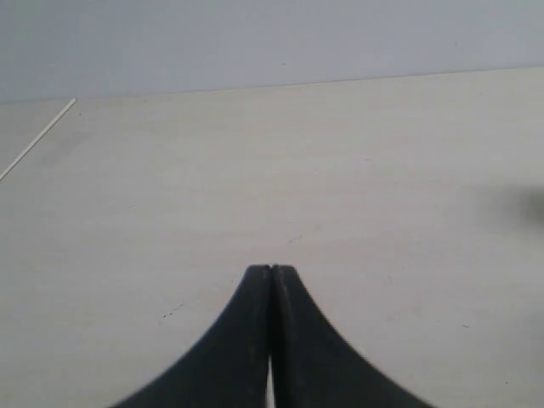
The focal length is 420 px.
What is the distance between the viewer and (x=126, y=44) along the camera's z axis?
2.020 feet

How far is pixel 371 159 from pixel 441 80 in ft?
0.777

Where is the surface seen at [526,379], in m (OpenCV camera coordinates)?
(0.159, 0.121, 0.262)

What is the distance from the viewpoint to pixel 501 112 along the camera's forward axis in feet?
1.725

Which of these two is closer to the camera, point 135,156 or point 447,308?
point 447,308

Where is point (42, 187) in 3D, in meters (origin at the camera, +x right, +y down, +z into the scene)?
(-0.261, 0.003, 0.485)

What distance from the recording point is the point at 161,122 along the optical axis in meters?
0.591

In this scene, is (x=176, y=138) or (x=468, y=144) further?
(x=176, y=138)

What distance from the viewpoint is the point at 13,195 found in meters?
0.476

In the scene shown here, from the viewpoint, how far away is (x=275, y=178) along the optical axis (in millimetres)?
458

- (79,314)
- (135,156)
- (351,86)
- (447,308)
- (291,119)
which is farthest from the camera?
(351,86)

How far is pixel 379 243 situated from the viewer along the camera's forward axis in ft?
1.201

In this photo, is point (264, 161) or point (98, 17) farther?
point (98, 17)

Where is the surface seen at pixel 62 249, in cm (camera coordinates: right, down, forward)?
(-19.6, 6.1, 39.7)

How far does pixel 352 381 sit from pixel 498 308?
0.289 meters

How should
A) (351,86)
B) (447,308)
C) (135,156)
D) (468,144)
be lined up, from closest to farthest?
(447,308) → (468,144) → (135,156) → (351,86)

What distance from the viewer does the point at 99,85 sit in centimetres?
66.0

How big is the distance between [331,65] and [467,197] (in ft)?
1.013

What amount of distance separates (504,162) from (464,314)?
0.210 m

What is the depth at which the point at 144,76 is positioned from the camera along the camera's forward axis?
64.7 cm

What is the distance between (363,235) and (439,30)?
14.63 inches

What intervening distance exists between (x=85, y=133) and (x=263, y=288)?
55.7 cm

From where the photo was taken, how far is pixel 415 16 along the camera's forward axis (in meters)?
0.579
